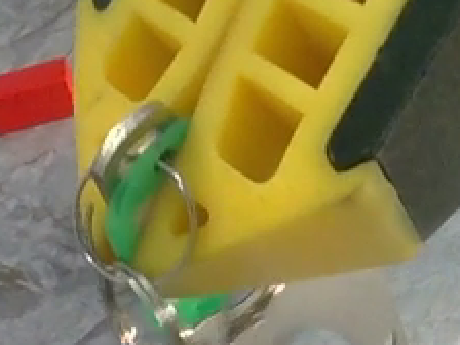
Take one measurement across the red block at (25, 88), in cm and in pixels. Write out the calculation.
Actual size ≈ 3.8 cm
Edges: (20, 68), (34, 124)
Apparent size = √((34 − 20)² + (124 − 68)²) = 58 px
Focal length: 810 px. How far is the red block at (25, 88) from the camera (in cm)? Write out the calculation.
Distance from the camera = focal length × actual size / apparent size = 810 × 3.8 / 58 = 53.1 cm
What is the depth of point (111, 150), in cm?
10.3
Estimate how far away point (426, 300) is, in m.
0.351
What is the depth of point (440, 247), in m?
0.371
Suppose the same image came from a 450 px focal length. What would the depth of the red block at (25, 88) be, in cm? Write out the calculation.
Distance from the camera = focal length × actual size / apparent size = 450 × 3.8 / 58 = 29.5 cm
